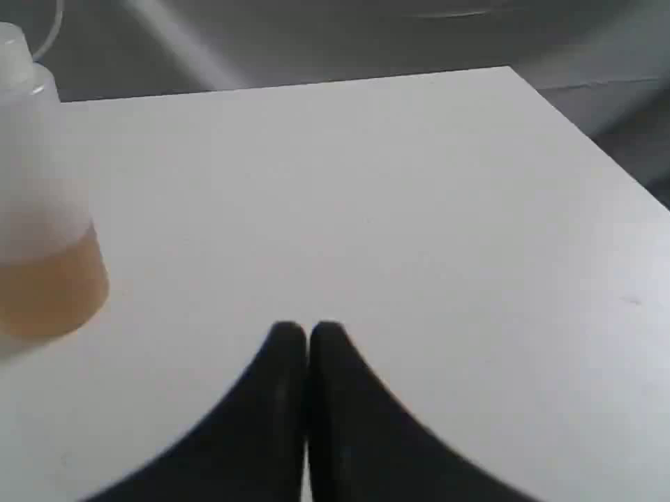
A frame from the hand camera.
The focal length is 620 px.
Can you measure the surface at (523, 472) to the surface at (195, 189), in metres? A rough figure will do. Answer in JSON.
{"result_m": 0.30}
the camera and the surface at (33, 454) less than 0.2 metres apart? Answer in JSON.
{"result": false}
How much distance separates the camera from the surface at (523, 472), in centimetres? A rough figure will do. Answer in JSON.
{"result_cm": 27}
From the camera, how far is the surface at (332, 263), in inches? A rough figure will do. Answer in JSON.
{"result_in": 15}
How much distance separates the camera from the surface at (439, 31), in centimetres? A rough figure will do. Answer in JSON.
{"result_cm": 101}
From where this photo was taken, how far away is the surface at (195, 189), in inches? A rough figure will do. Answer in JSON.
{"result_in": 18}
